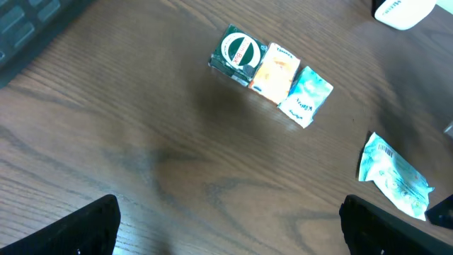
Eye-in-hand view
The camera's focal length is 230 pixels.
The span of the green packet at pixel column 238, row 54 from edge to edge is 60 millimetres.
The distance separating the green packet at pixel column 238, row 54 and the small barcode at pixel column 383, row 147 is roughly 280 millimetres.
The distance from the camera to the small barcode at pixel column 383, row 147 is 371 millimetres.
Relative to the camera, the green packet at pixel column 238, row 54 sits at a depth of 306 millimetres.
